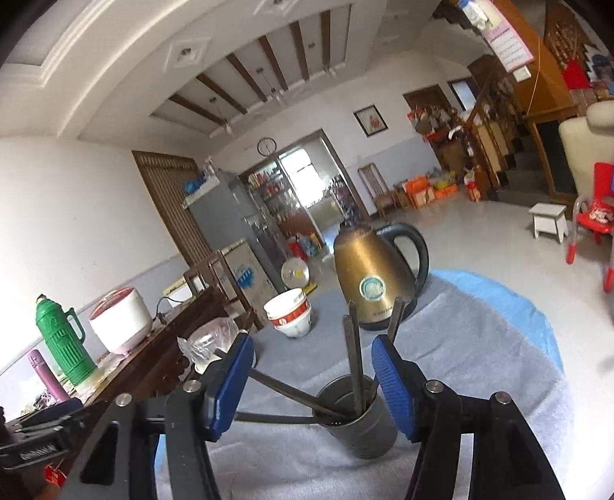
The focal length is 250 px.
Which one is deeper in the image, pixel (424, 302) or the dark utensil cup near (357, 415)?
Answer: pixel (424, 302)
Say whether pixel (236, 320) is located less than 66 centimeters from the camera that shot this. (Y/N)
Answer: N
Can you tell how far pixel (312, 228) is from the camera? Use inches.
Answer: 185.0 inches
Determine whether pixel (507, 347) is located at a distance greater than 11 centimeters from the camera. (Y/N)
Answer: Y
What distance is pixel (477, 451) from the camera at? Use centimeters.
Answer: 4.9 centimeters
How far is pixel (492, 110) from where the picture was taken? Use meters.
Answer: 2.066 meters
